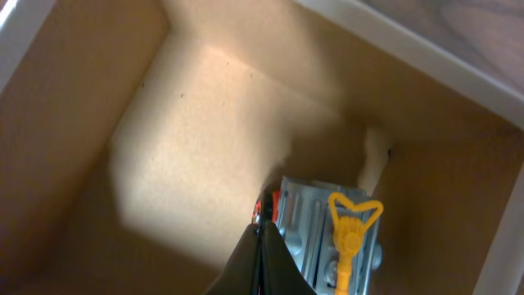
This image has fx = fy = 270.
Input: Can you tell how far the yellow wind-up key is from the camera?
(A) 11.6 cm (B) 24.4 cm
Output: A
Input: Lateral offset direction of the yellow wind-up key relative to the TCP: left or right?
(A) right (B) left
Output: A
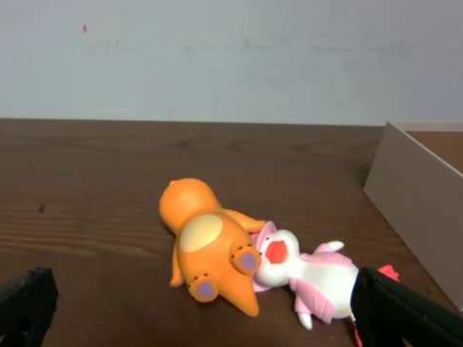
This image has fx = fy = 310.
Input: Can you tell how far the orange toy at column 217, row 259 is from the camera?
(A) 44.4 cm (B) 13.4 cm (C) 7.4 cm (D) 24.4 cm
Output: D
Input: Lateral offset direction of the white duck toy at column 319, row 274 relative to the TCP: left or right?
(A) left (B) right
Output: B
